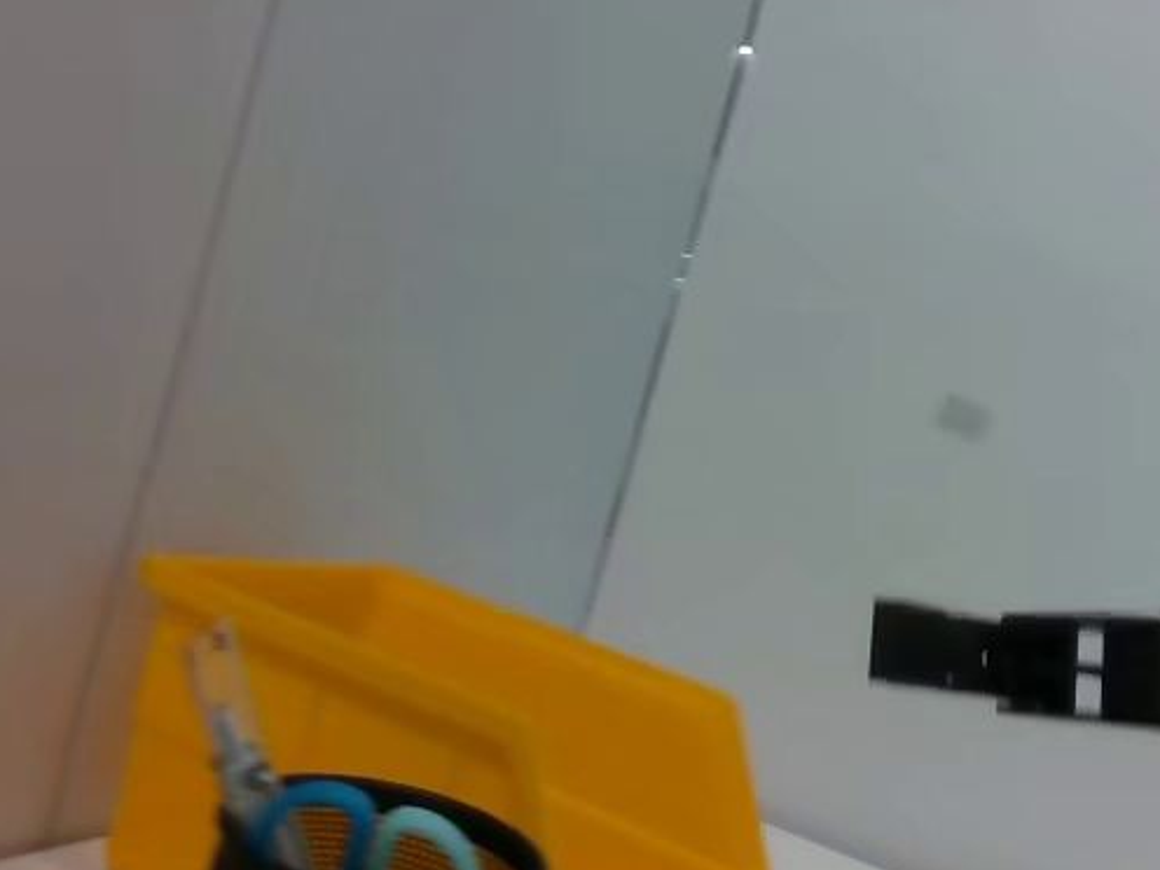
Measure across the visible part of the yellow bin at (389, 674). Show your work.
Actual size ≈ 23.8 cm
Edges: (136, 709), (763, 844)
Apparent size = sqrt((763 - 136)^2 + (844 - 709)^2) = 641 px
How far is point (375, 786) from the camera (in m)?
0.392
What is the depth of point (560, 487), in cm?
85.0
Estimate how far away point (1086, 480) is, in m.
0.819
